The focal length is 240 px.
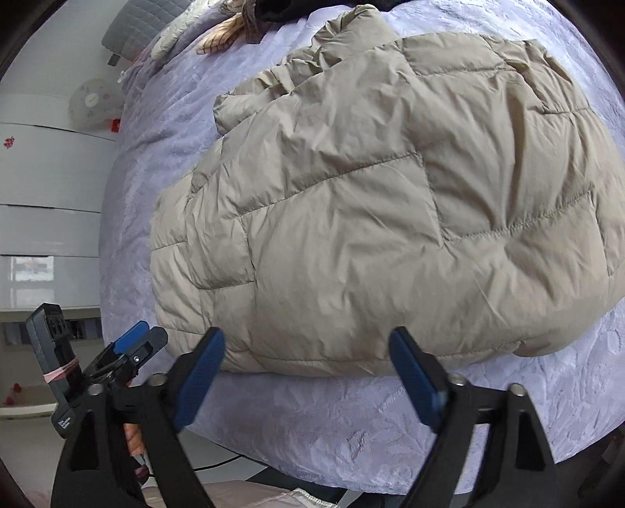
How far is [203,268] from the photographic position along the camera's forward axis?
224 millimetres

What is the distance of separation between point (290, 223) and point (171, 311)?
8.20 inches

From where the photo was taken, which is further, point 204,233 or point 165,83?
point 165,83

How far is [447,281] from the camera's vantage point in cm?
10.7

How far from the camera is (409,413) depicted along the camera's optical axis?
166 mm

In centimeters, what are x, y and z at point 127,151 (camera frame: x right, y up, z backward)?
(-60.7, 38.5, -58.4)

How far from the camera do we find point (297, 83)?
18.3cm

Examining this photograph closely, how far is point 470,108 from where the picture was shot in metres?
0.104

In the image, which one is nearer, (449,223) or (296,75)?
(449,223)

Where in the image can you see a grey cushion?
(132, 27)

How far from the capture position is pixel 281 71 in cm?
19.0

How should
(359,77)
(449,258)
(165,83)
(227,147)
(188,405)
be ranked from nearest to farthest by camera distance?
(188,405)
(449,258)
(359,77)
(227,147)
(165,83)

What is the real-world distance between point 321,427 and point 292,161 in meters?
0.255

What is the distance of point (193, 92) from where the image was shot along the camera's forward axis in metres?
0.343

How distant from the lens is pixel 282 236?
0.163 meters

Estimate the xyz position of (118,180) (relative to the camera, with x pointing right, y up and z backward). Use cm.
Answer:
(-63.3, 28.4, -59.4)

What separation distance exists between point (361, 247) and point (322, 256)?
24 millimetres

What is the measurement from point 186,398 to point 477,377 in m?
0.199
